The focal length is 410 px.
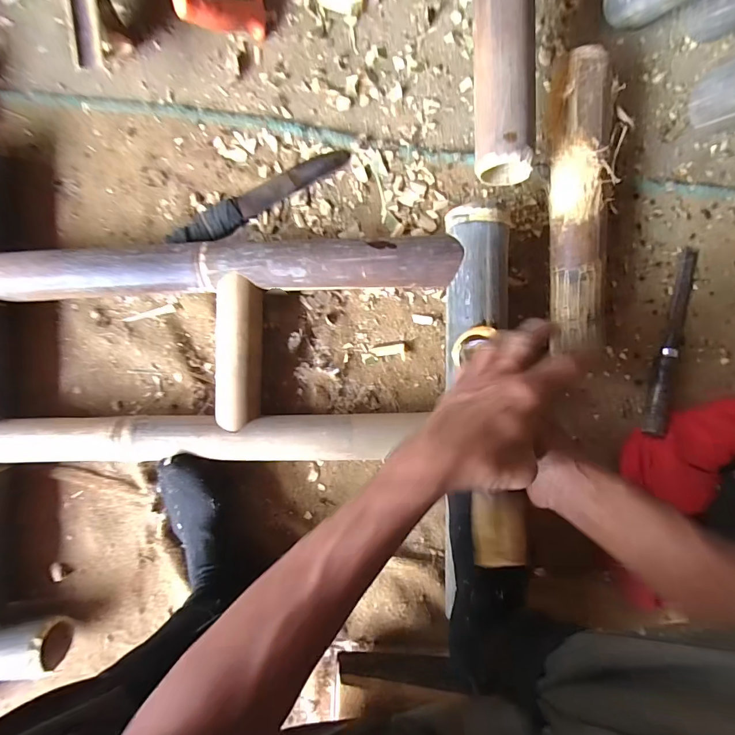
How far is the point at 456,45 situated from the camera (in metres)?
0.531

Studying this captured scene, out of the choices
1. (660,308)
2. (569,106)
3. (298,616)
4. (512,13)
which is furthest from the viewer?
(660,308)

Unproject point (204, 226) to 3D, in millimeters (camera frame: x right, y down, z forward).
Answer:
(-211, -183, 529)

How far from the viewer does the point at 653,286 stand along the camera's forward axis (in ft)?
1.716

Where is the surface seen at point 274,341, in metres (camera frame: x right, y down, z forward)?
(-0.125, -0.034, 0.547)

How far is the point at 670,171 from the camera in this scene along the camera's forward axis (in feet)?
1.700

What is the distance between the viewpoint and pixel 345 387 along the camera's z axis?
1.792 feet

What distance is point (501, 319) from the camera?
1.558ft

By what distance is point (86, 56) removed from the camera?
0.488m

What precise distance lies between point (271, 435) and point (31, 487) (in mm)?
350

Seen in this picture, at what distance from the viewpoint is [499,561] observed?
352 millimetres

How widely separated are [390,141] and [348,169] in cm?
6.5

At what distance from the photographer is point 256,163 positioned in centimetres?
53.8

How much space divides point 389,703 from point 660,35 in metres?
0.862

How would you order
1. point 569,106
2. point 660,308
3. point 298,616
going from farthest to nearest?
point 660,308, point 569,106, point 298,616

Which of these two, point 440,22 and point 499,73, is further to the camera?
point 440,22

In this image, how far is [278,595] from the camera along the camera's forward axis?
25.4 cm

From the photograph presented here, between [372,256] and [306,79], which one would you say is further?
[306,79]

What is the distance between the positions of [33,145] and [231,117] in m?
0.270

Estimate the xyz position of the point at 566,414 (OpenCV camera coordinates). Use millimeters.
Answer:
(260, 61, 533)

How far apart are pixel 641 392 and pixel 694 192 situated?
10.31 inches

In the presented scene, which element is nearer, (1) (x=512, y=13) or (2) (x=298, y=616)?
(2) (x=298, y=616)

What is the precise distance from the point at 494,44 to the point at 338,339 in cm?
36.7
